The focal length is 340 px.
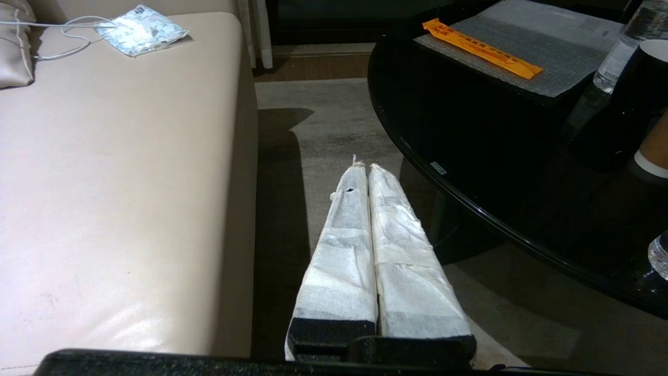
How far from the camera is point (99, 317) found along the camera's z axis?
1.039ft

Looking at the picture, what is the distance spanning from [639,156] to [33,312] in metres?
0.744

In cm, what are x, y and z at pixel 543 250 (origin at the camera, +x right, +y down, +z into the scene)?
(23.4, 6.3, 37.4)

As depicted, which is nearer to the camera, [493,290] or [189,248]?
[189,248]

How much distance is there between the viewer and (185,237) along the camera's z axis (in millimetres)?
378

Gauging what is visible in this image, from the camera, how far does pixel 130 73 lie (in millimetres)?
583

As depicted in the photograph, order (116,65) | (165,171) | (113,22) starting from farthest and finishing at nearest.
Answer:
(113,22) > (116,65) > (165,171)

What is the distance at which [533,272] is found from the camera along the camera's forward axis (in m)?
0.839

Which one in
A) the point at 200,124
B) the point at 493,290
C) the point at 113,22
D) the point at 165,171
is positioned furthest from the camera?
the point at 493,290

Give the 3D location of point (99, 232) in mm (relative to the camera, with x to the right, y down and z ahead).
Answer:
(-262, 43, 375)

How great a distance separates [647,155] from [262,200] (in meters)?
0.829

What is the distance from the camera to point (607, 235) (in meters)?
0.390

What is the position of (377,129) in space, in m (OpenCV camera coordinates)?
(0.154, -0.233, 1.214)

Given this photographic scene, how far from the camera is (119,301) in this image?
0.327m

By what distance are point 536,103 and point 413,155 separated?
0.915 ft

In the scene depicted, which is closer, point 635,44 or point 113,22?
point 635,44

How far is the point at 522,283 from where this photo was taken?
819 mm

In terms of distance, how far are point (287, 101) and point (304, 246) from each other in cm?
68.5

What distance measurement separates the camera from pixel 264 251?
0.866 metres

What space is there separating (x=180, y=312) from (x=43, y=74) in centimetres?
54.1

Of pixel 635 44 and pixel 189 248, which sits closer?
pixel 189 248

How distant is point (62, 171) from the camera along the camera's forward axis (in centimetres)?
43.2

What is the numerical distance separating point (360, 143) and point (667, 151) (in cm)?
81.3
